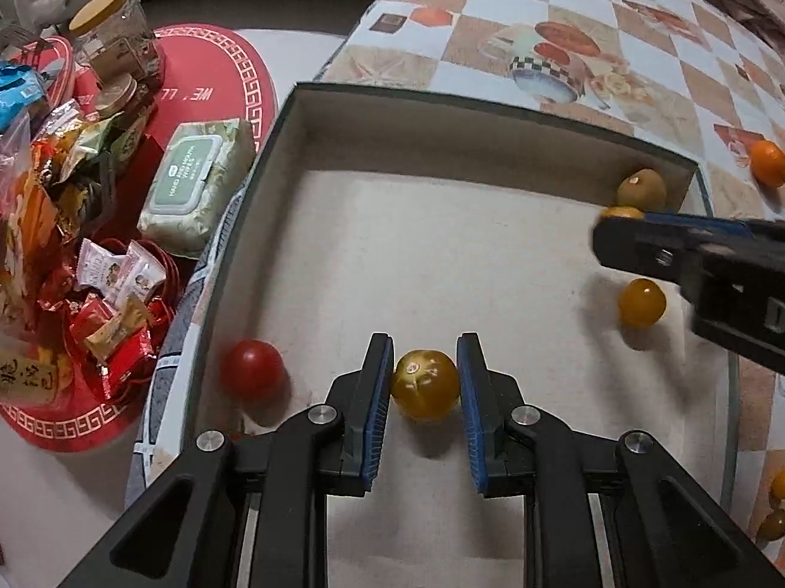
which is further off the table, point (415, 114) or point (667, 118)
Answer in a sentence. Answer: Point (415, 114) is higher.
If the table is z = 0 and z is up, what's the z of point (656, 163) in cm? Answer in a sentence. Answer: Its height is 2.6 cm.
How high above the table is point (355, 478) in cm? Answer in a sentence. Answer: Its height is 7.2 cm.
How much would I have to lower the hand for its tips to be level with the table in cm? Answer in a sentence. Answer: I'd estimate 1.7 cm.
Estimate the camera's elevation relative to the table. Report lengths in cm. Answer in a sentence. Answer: It's 15.1 cm up.
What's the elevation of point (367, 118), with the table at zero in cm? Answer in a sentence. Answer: Its height is 2.0 cm.
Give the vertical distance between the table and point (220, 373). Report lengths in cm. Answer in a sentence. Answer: It's 2.5 cm up.
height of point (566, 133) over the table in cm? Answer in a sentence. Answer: It's 2.8 cm up.
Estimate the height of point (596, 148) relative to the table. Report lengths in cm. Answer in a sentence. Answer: It's 2.4 cm up.
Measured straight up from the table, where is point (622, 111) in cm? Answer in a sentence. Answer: It's 0.0 cm up.
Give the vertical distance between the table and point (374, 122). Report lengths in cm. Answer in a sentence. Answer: Its height is 1.8 cm.
